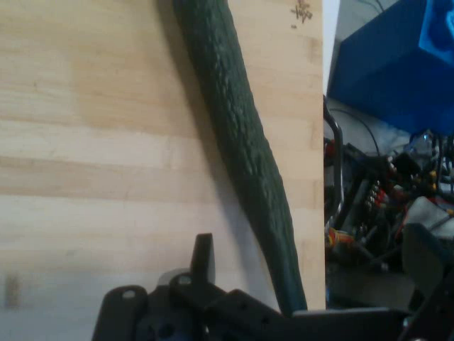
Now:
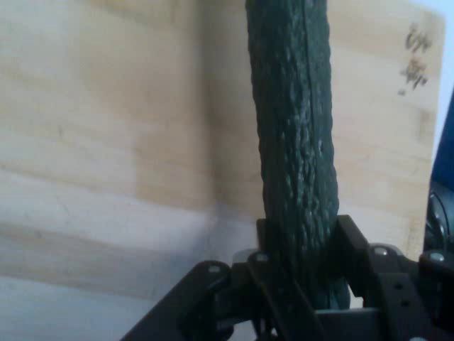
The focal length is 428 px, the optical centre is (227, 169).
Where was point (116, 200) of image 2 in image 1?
[87, 133]
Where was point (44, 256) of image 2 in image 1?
[40, 180]
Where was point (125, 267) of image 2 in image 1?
[103, 181]
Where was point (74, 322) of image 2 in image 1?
[72, 224]
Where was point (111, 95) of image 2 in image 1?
[68, 53]
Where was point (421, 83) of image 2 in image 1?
[308, 17]
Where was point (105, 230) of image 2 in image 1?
[82, 156]
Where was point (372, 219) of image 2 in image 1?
[283, 124]
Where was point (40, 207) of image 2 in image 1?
[29, 144]
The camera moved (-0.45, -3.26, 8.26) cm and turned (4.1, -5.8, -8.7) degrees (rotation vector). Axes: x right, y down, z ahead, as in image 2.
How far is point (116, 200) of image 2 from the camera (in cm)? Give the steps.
Same point in image 1: (87, 133)
Lens distortion: small
With the camera's turn undone = (87, 133) rotated by (-4.1, 5.8, 8.7) degrees = (138, 147)
Parallax in y = 147 - 200 = -53 px
Pixels from centre = 147 - 169 = -22 px
Depth = (focal length * move down - pixels from centre * move ahead) / parallax = (428 * (-3.26) - (-22) * 8.26) / (-53) = (-1395.28 - (-181.72)) / (-53) = -1213.56 / (-53) = 22.9 cm
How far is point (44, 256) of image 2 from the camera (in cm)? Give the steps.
Same point in image 1: (40, 180)
Lens distortion: small
With the camera's turn undone = (40, 180) rotated by (-4.1, 5.8, 8.7) degrees = (87, 185)
Parallax in y = 185 - 256 = -71 px
Pixels from centre = 185 - 169 = 16 px
Depth = (focal length * move down - pixels from centre * move ahead) / parallax = (428 * (-3.26) - 16 * 8.26) / (-71) = (-1395.28 - 132.16) / (-71) = -1527.44 / (-71) = 21.5 cm
